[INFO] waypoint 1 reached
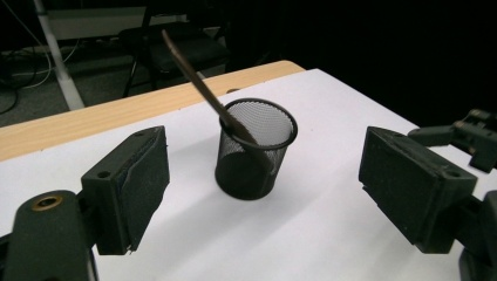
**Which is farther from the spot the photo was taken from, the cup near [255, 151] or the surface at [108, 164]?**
the cup near [255, 151]

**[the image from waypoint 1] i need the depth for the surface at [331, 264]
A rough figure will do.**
I'd estimate 28 cm.

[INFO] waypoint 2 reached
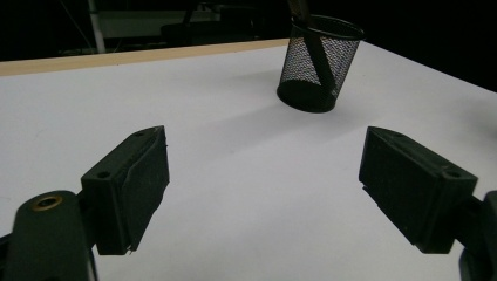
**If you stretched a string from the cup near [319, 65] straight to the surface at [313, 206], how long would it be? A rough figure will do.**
I get 17 cm.

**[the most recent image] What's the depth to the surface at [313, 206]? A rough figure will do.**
21 cm, roughly.

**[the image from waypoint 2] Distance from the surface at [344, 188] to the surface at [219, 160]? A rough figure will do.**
About 12 cm apart.

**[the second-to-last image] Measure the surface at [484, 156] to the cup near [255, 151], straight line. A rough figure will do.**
It comes to 21 cm.

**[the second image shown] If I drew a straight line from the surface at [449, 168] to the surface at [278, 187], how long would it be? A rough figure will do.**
They're about 16 cm apart.

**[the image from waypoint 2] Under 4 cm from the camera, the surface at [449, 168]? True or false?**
False.

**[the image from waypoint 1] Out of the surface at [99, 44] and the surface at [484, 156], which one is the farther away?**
I'd go with the surface at [99, 44].

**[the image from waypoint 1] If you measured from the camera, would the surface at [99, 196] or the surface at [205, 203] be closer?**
The surface at [99, 196] is closest.

